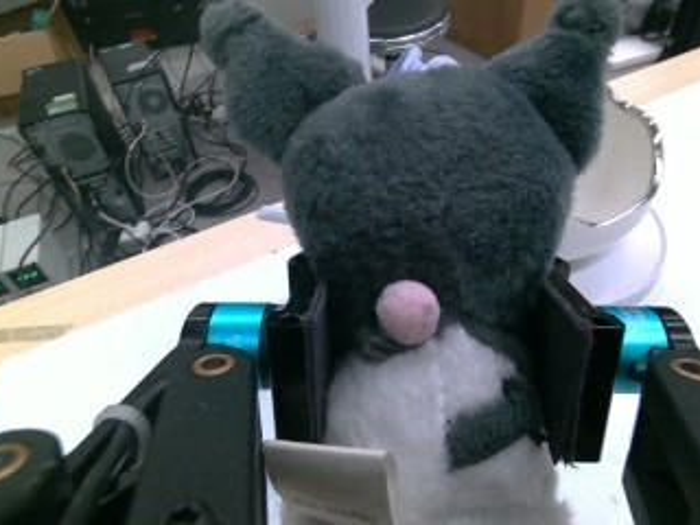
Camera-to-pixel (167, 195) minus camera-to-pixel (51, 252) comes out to 0.275 metres.
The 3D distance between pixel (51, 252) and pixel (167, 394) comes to 1.385 metres.
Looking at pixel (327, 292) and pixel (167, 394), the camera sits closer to pixel (167, 394).
